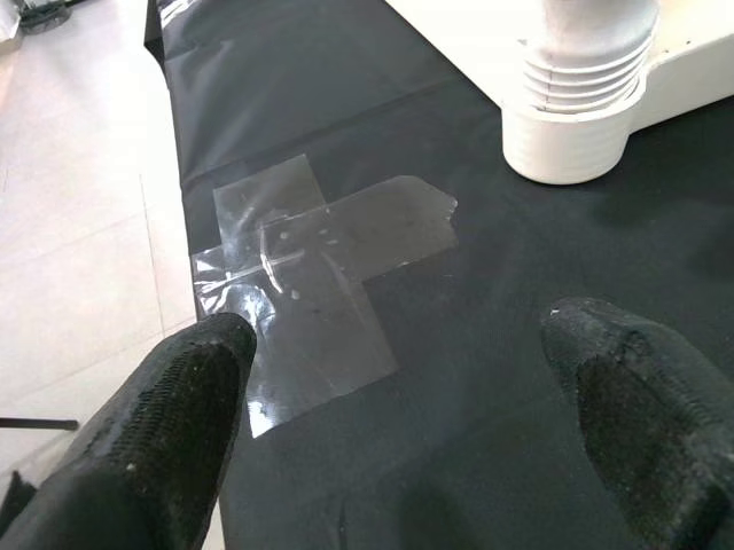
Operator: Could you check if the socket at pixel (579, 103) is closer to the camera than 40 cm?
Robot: Yes
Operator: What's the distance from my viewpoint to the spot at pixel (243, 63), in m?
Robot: Approx. 0.424 m
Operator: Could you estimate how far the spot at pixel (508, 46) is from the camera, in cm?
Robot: Approx. 20.5 cm
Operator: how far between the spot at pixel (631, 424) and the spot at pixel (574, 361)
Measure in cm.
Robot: Approx. 1.7 cm
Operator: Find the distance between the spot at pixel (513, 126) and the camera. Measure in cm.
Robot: Approx. 23.4 cm
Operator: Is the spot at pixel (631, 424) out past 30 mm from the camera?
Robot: Yes
